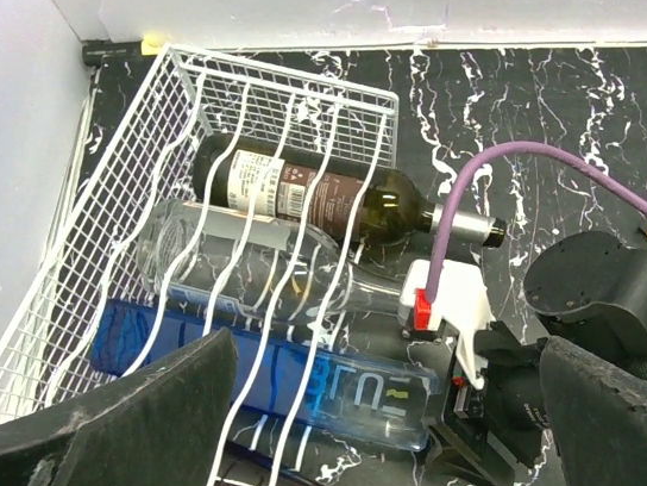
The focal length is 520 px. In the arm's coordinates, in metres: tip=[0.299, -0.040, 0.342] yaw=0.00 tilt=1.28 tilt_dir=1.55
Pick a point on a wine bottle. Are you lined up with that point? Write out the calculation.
Wine bottle: pixel (369, 292)
Where the gripper would land if lowered straight down: (371, 443)
Error right in the picture ≈ -0.004 m
Error up in the picture ≈ 0.118 m
Picture right, in the arm's axes = (cos(yaw), sin(yaw)) = (cos(0.00), sin(0.00)) = (1.000, 0.000)
Picture up, in the arm's axes = (-sin(yaw), cos(yaw)) = (0.000, 1.000)
Move = error right × picture right + error up × picture up = -0.004 × (1.000, 0.000) + 0.118 × (0.000, 1.000) = (-0.004, 0.118) m
Goal = tip + move = (0.299, -0.040) + (-0.004, 0.118) = (0.295, 0.078) m
Distance to move = √((-0.004)² + 0.118²) = 0.118 m
Lined up (within 0.02 m)? 0.118 ≥ 0.02, so no
